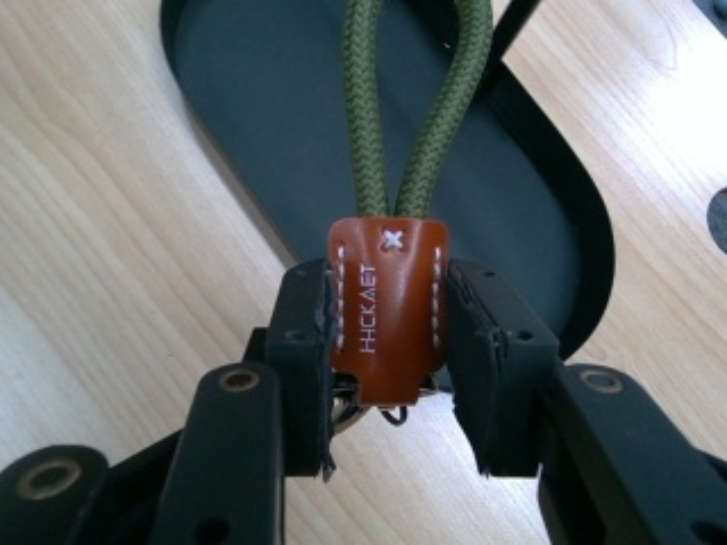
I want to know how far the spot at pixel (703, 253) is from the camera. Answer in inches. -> 11.9 inches
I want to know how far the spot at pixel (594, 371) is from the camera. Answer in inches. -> 2.9 inches
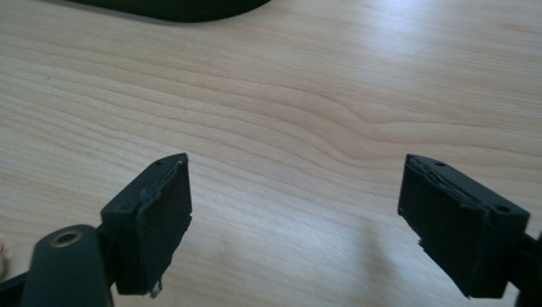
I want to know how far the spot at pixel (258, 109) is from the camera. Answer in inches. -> 6.4 inches
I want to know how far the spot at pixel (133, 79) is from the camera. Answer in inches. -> 7.3 inches
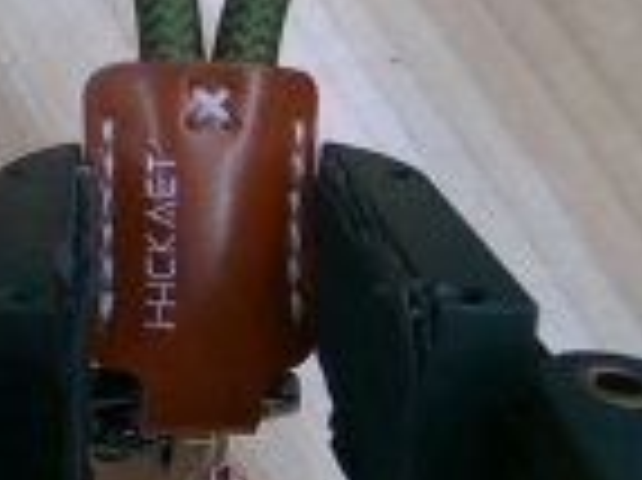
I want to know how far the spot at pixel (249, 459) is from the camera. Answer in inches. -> 7.1 inches
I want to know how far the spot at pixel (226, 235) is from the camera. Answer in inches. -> 3.7 inches
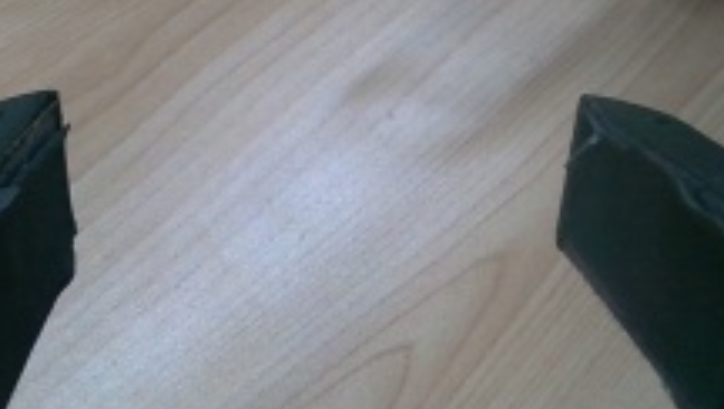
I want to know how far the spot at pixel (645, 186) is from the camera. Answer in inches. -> 3.6 inches
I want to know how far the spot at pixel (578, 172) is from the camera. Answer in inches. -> 4.1 inches
